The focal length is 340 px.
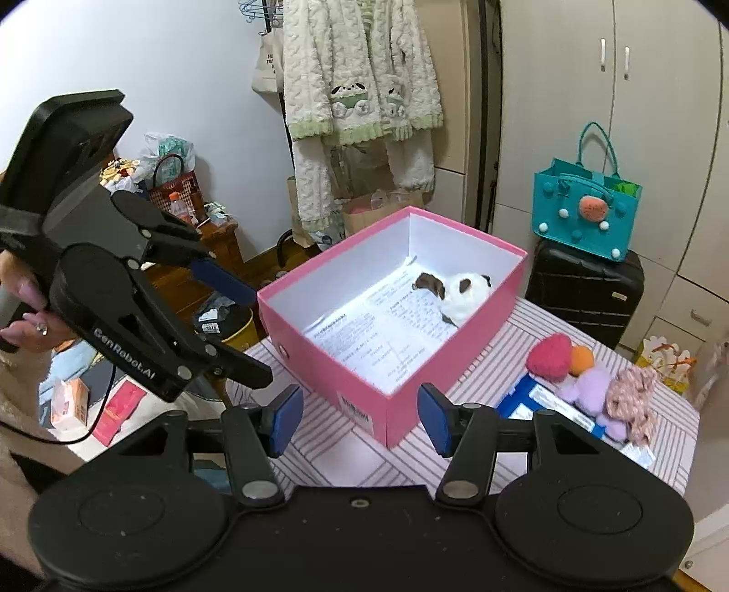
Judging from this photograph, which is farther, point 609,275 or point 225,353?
point 609,275

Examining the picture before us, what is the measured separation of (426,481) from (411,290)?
0.301 meters

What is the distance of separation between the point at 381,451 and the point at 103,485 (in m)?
0.326

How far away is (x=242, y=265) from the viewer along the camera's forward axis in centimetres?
124.0

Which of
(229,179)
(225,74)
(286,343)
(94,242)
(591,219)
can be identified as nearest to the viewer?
(94,242)

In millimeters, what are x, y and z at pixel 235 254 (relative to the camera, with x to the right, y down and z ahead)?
(-461, -233, 1193)

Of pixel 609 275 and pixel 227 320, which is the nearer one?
pixel 609 275

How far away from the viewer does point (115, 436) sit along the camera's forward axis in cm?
59.8

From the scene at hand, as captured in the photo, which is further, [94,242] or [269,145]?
[269,145]

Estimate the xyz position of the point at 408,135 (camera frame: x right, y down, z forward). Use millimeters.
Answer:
(176, -639, 1070)

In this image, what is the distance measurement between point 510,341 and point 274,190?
57.27 inches

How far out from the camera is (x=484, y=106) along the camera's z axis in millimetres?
713

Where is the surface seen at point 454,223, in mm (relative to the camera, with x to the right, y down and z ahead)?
(138, -136, 470)

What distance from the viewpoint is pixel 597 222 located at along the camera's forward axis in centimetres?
71.2

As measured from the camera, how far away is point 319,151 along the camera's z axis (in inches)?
38.22

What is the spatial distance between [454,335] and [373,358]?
0.485ft

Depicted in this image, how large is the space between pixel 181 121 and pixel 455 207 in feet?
3.975

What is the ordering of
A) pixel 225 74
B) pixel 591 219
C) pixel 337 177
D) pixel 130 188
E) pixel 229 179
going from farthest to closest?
1. pixel 337 177
2. pixel 229 179
3. pixel 225 74
4. pixel 130 188
5. pixel 591 219

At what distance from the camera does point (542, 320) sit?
462 millimetres

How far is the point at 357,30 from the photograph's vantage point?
2.417ft

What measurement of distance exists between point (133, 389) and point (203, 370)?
0.743 metres

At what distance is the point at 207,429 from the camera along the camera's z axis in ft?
0.288

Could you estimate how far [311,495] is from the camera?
5.7 cm
